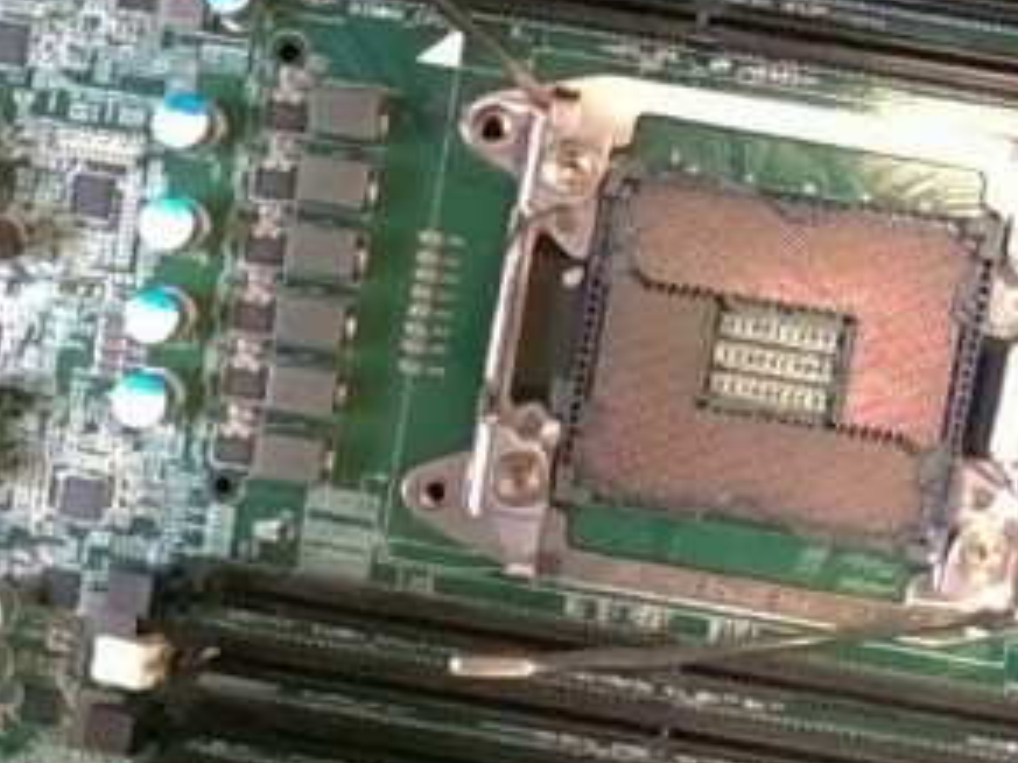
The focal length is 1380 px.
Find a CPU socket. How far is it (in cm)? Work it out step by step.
Pixel: (830, 337)
Endpoints: (738, 612), (819, 111)
Span in pixels = sqrt((819 - 738)**2 + (612 - 111)**2) = 508 px
Actual span ~ 7.7 cm
Depth = focal length * actual span / span in pixels = 1380 * 7.7 / 508 = 20.9 cm
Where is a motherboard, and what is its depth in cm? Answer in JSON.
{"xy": [995, 215], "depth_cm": 20.7}
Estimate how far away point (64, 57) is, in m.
0.210
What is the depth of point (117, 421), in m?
0.214
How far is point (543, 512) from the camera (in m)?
0.208
